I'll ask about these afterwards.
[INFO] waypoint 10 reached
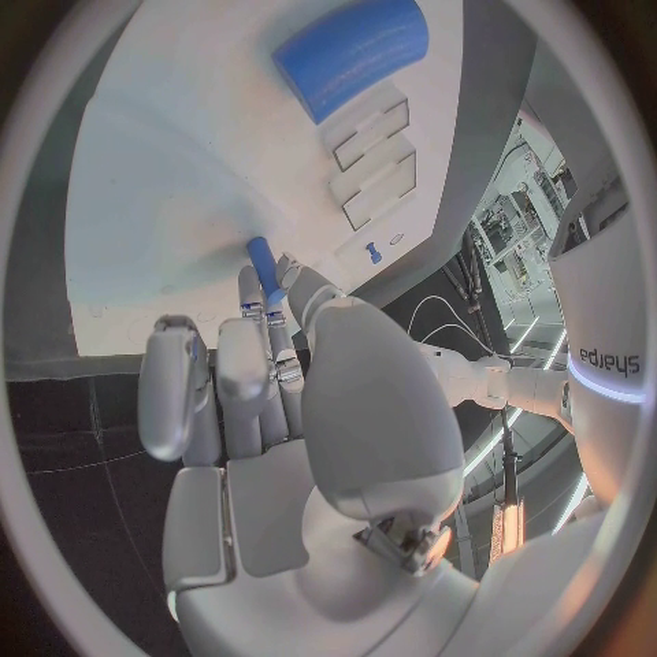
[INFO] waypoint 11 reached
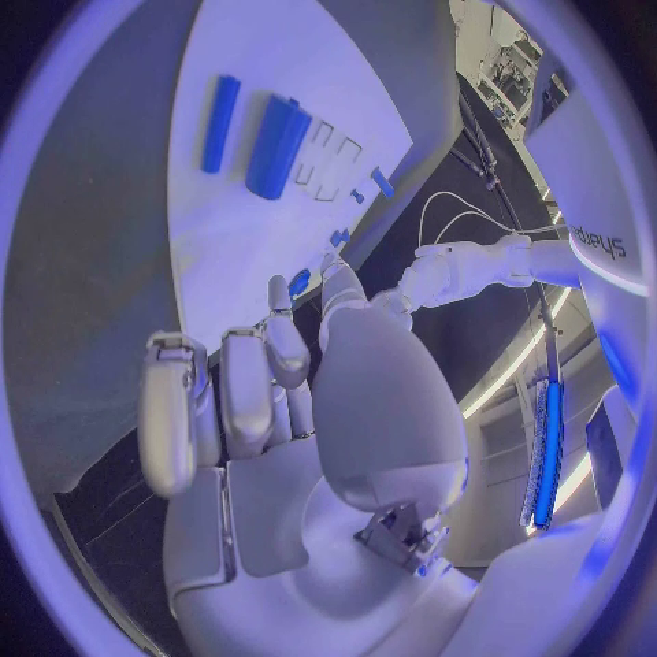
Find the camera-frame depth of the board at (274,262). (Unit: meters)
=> 0.259
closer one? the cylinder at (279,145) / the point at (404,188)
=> cylinder at (279,145)
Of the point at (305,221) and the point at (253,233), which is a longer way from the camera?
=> point at (305,221)
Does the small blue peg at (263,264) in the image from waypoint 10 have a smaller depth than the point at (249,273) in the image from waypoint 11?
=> yes
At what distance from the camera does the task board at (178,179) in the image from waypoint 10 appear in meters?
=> 0.070
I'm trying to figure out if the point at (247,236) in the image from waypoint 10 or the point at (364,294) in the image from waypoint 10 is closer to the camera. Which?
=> point at (247,236) in the image from waypoint 10
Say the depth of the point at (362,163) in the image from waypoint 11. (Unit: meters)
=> 0.215
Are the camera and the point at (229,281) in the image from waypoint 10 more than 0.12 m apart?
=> yes
